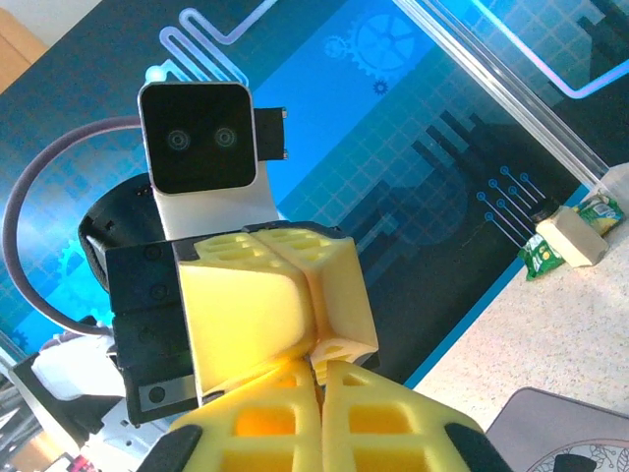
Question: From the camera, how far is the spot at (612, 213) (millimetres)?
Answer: Looking through the camera, the spot at (612, 213) is about 554 mm away.

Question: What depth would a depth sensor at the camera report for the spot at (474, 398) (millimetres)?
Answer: The distance from the camera to the spot at (474, 398) is 519 mm.

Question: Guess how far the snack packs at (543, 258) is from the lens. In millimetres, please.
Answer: From the viewpoint of this photo, the snack packs at (543, 258) is 621 mm away.

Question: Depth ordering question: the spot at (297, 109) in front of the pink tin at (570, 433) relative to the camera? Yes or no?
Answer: No

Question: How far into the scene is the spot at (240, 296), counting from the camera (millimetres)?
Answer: From where the picture was taken, the spot at (240, 296) is about 88 mm away.

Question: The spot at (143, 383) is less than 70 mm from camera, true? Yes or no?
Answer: No

